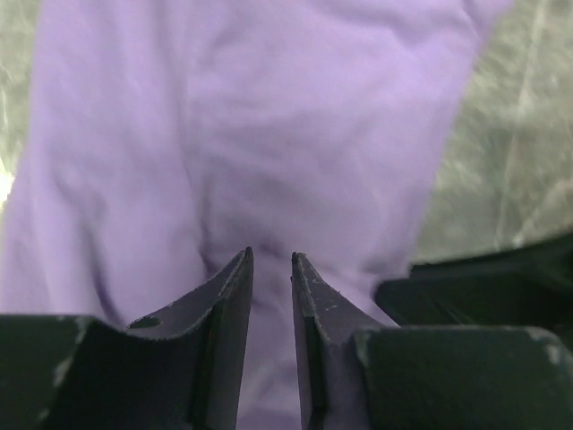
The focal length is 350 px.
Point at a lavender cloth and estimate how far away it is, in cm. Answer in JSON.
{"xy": [201, 130], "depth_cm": 17.5}
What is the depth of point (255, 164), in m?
0.188
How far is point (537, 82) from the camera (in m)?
0.284
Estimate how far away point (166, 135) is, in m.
0.168
